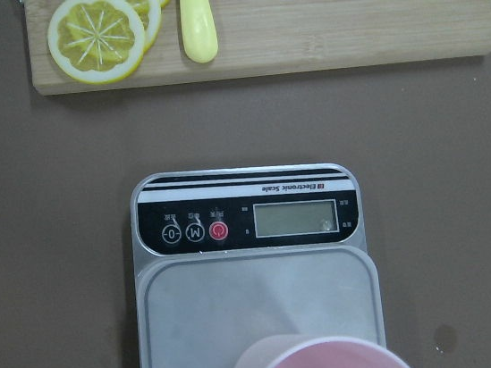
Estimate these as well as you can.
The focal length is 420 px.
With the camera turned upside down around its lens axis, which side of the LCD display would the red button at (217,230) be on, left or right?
Right.
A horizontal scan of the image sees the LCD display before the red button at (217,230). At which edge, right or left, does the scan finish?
Left.
